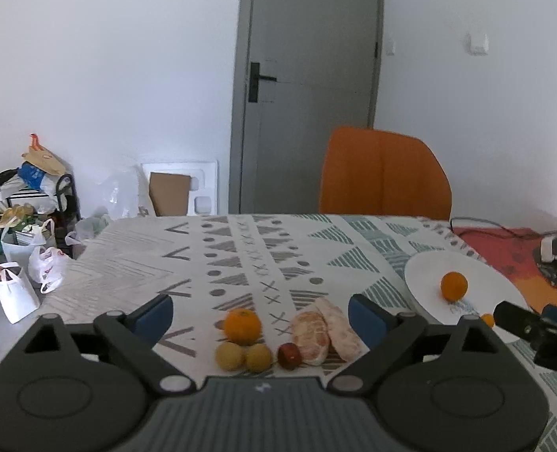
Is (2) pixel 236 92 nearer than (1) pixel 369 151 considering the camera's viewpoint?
No

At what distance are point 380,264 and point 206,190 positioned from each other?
142.0cm

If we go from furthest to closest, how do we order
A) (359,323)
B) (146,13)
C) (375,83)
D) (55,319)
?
(375,83) > (146,13) > (359,323) > (55,319)

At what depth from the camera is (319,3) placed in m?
1.356

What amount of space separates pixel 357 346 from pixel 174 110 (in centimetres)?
158.9

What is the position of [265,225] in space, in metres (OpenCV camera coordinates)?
(-0.023, -0.002, 0.523)

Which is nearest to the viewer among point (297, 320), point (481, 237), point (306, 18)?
point (297, 320)

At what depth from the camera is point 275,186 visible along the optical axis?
1.800 metres

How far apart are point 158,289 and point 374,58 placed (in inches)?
72.19

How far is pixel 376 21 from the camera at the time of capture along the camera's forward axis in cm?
145.5

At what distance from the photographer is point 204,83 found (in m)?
1.461

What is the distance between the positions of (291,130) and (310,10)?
0.763 meters

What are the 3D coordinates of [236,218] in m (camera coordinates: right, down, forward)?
(-0.078, -0.014, 0.541)

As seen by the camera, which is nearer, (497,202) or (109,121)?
(497,202)

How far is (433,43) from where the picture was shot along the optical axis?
1081 millimetres

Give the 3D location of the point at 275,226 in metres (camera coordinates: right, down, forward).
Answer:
(-0.005, 0.002, 0.522)

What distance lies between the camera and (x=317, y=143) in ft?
5.702

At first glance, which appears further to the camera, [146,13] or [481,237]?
[146,13]

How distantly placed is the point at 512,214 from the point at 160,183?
1724 mm

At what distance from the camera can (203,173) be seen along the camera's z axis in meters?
1.657

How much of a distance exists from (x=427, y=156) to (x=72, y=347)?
1.004m

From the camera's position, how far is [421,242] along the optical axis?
1.689 ft

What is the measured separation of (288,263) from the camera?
1.347 feet
